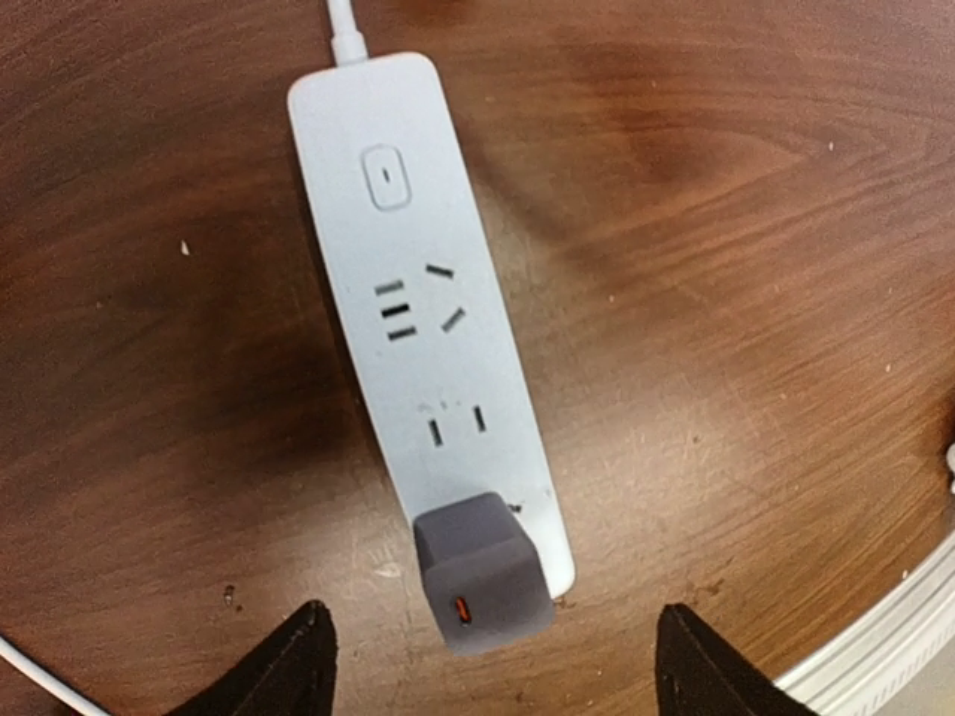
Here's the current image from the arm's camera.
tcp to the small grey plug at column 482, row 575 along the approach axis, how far ~0.016 m
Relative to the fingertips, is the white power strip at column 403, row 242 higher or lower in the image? higher
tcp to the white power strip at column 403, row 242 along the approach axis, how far ~0.069 m
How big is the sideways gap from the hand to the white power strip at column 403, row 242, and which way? left 0.025 m
